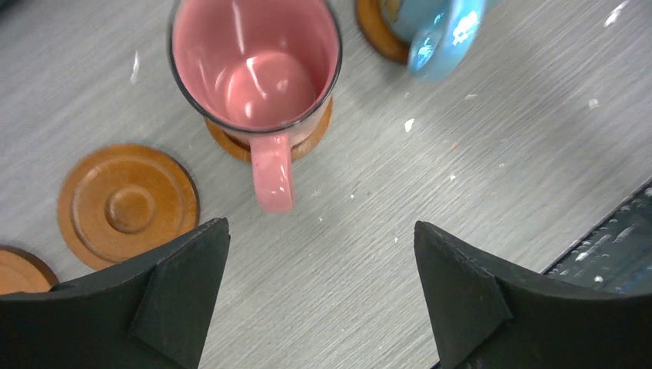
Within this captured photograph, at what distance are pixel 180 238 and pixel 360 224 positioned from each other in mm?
201

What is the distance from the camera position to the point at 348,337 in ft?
0.98

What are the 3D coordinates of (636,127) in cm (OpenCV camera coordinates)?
(30.4, -5.8, 32.2)

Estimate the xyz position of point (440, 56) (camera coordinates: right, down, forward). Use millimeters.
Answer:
(72, -81, 205)

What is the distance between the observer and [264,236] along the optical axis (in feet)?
0.95

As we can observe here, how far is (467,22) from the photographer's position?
191mm

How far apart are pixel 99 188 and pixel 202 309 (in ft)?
0.69

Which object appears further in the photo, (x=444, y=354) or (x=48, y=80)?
(x=48, y=80)

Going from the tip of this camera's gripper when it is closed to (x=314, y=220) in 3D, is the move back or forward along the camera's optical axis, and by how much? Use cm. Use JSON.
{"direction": "forward", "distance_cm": 14.5}

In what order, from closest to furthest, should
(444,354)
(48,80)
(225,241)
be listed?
1. (444,354)
2. (225,241)
3. (48,80)

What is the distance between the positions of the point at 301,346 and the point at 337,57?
0.25m

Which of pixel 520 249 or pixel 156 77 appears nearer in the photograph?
pixel 156 77

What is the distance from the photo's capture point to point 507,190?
31.1cm

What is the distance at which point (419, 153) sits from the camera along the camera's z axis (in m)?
0.30

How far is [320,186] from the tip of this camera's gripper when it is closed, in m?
0.15

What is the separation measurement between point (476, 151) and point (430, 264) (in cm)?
21.7

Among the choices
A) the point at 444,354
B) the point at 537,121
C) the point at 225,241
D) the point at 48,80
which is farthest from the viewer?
the point at 537,121

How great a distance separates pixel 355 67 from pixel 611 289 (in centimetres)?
32.6

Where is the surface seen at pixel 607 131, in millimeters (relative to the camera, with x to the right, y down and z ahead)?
(274, -54, 319)

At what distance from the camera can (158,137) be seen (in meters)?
0.28

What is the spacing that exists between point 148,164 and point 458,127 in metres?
0.27

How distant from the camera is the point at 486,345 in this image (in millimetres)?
83

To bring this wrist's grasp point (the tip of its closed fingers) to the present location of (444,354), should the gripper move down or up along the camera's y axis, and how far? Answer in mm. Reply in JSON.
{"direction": "down", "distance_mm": 39}

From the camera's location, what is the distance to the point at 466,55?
30.5 cm

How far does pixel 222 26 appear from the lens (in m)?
0.18

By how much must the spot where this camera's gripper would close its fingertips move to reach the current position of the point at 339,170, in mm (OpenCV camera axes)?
(15, -32, 146)
